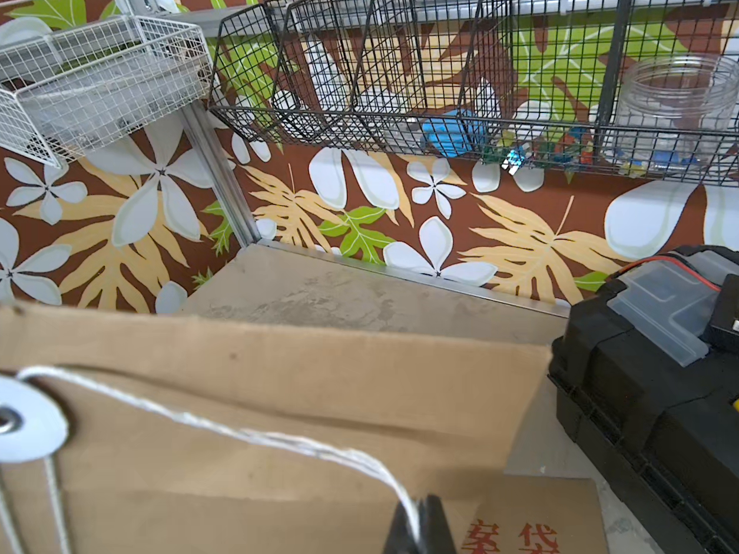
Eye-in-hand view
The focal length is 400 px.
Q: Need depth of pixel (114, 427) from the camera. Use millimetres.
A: ~89 millimetres.
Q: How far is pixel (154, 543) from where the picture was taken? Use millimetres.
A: ~110 millimetres.
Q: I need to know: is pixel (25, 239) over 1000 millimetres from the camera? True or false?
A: False.
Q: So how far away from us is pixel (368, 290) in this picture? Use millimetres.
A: ~715 millimetres.
